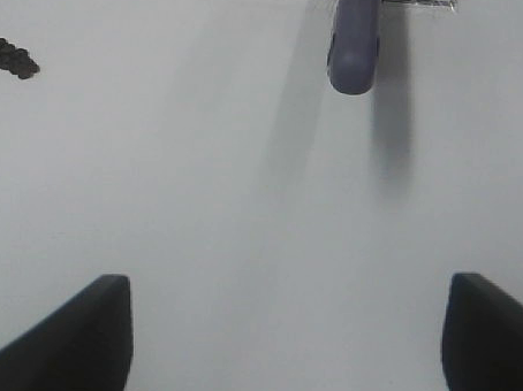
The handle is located 0.216m from the end effector's fingertips.
